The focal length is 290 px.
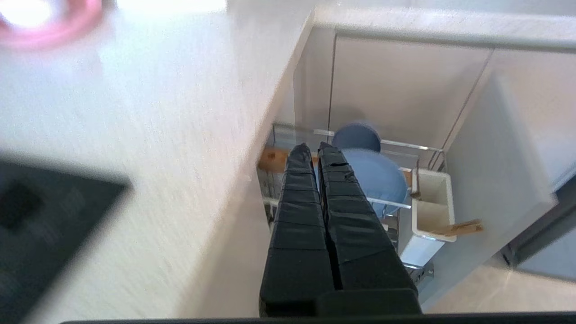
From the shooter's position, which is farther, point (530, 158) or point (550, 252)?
point (550, 252)

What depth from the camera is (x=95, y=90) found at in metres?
0.344

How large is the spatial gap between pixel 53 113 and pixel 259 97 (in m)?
0.225

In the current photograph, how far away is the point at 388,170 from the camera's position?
534mm

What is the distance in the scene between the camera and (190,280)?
202mm

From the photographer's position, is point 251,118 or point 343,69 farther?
point 343,69

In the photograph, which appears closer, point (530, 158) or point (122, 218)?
point (122, 218)

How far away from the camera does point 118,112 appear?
316mm

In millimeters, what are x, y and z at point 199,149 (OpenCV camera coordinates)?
(-86, -15, 281)

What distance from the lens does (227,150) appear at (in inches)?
11.05

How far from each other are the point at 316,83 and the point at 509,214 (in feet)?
1.542

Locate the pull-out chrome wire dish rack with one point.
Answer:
[404,146]

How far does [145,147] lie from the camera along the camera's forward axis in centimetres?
28.2

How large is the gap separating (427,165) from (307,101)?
1.352ft

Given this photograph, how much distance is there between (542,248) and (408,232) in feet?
2.254

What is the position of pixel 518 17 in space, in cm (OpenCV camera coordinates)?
(39.0, -25.3, 49.5)

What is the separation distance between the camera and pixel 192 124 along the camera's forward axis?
30.4 centimetres

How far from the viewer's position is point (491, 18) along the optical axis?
0.504 meters
